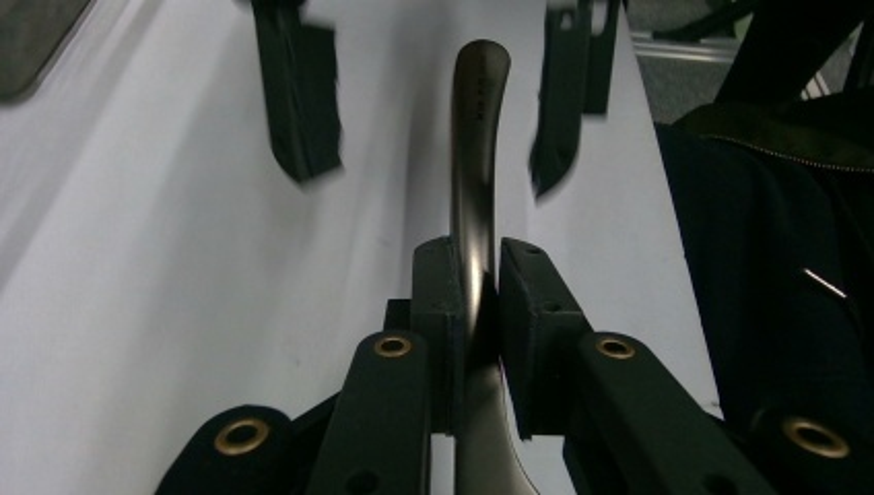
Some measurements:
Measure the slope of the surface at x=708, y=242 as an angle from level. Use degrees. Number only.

8

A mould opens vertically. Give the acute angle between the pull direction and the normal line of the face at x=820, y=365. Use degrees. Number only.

24

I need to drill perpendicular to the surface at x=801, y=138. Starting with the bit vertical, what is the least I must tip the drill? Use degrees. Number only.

31

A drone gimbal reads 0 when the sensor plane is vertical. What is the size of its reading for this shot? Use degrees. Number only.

63

